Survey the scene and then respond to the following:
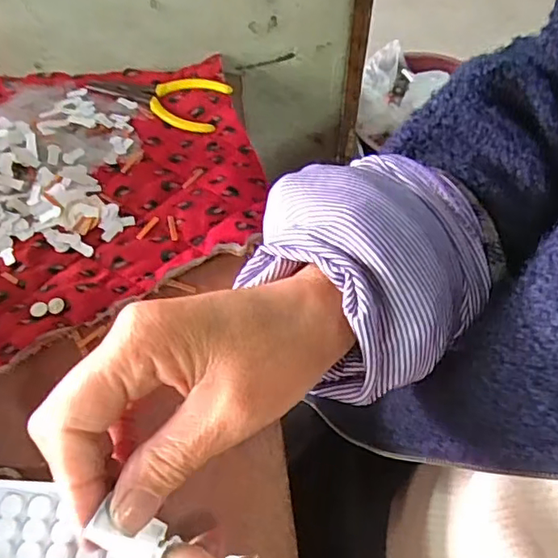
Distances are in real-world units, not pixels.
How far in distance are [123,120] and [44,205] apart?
0.103m

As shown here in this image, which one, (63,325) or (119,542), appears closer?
(119,542)

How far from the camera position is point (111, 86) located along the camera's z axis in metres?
0.506

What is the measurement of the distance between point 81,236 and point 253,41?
0.779ft

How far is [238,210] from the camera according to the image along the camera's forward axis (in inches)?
16.88

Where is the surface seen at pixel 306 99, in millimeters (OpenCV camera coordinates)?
(27, -175, 570)

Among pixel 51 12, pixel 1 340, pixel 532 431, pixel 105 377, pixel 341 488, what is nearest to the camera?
pixel 105 377

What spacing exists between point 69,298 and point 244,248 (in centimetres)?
12.8

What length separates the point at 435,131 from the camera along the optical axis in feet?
0.999

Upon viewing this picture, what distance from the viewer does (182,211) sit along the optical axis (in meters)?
0.425

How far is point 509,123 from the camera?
11.43 inches

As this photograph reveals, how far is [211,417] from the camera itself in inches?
7.93

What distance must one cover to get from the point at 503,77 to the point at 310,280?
0.506ft

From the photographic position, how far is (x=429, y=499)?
37.2 cm

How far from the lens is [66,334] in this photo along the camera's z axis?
38.0 centimetres

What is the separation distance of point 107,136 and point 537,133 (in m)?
0.330

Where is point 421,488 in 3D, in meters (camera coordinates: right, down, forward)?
(0.102, 0.151, 0.388)

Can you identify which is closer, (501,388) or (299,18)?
(501,388)

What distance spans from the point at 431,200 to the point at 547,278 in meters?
0.065

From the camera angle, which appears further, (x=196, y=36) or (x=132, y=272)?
(x=196, y=36)

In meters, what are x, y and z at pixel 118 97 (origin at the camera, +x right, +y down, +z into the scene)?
(-0.138, -0.155, 0.496)

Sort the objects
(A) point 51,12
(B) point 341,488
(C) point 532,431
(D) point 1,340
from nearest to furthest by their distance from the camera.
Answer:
1. (C) point 532,431
2. (D) point 1,340
3. (A) point 51,12
4. (B) point 341,488

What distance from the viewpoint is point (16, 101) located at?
493mm
